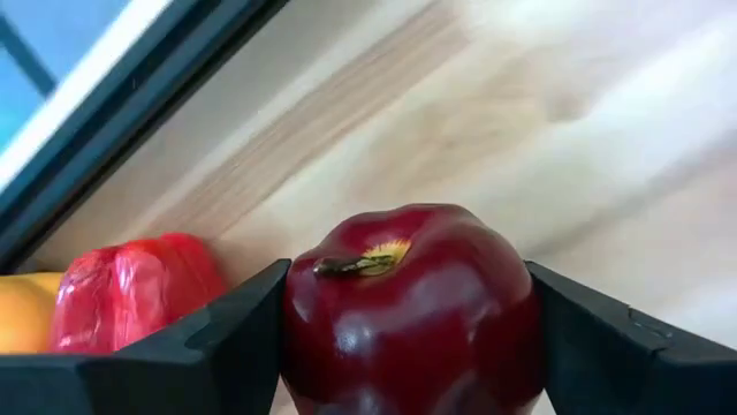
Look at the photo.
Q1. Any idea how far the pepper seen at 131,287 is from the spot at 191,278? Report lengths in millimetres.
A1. 21 millimeters

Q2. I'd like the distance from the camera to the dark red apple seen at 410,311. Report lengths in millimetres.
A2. 74 millimeters

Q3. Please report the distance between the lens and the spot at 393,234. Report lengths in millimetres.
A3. 92 millimeters

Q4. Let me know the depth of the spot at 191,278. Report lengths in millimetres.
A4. 148 millimeters

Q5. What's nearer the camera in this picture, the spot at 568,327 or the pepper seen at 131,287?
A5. the spot at 568,327

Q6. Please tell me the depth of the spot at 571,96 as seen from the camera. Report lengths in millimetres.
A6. 134 millimeters

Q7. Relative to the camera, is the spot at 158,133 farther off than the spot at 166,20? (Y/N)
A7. Y

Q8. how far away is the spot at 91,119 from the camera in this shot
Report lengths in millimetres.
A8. 153 millimeters

